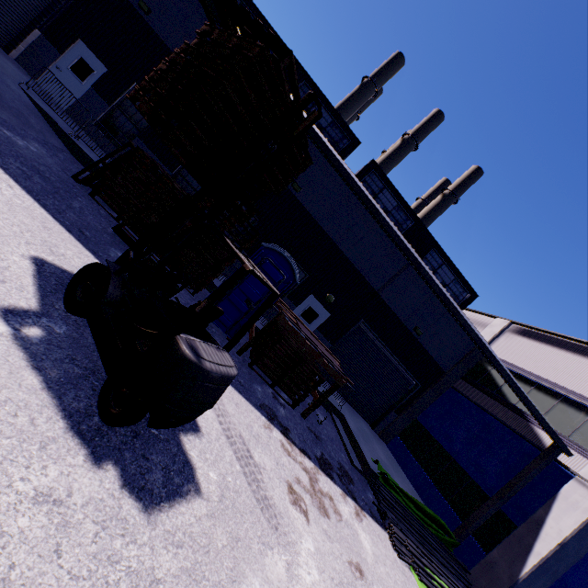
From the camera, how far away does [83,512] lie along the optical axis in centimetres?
235

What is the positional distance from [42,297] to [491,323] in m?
20.2

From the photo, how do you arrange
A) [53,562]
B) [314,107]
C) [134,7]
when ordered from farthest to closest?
[314,107], [134,7], [53,562]

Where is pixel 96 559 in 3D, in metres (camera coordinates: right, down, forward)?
(-1.47, 1.98, 2.18)

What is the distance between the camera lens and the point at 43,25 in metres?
11.5

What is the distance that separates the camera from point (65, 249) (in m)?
5.07

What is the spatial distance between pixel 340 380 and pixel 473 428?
906cm

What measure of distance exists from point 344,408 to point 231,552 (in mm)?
11056

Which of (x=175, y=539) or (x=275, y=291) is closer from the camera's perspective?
(x=175, y=539)

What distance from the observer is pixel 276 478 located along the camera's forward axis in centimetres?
507

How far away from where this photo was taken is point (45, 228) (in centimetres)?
505

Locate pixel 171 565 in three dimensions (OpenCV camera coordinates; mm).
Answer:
(-1080, 2392, 2590)

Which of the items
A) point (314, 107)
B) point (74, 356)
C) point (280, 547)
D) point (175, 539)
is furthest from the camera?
point (314, 107)

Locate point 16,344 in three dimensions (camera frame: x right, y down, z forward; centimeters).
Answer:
(-281, 51, 297)

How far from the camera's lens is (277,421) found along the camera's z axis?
705cm

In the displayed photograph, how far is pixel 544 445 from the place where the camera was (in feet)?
36.3

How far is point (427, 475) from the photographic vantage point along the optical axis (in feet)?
44.0

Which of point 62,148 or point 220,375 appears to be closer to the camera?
point 220,375

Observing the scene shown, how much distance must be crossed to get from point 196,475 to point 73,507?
4.96 feet

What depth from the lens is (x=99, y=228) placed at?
7004 mm

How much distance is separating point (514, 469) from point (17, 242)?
52.2ft

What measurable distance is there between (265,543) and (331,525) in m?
2.28

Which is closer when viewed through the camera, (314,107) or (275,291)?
(275,291)
